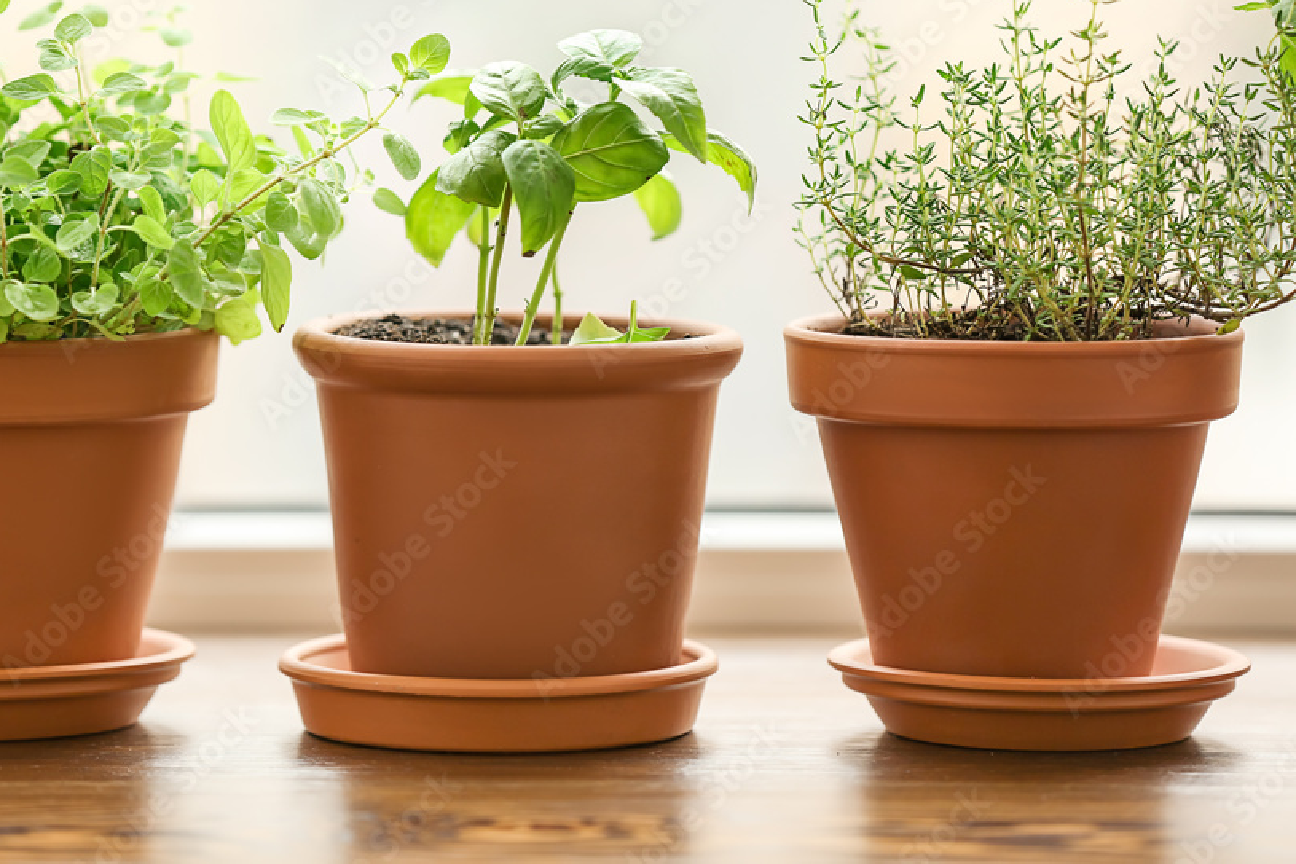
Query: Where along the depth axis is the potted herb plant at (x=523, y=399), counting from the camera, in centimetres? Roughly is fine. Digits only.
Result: 69
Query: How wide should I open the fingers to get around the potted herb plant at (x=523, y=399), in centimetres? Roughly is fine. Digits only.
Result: 13
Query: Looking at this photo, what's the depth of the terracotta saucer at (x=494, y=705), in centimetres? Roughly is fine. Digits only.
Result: 70
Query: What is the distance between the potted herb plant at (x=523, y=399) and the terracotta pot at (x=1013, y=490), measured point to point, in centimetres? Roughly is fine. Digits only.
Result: 15
